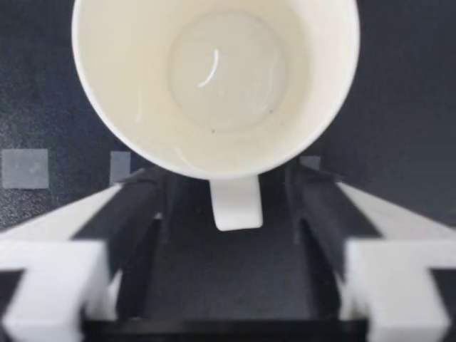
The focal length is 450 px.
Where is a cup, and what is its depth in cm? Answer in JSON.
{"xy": [217, 89], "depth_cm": 21.1}
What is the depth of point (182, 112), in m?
0.211
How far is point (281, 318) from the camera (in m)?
0.224
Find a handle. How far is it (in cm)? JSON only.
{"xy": [236, 197], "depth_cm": 14.4}
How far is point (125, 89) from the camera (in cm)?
15.0
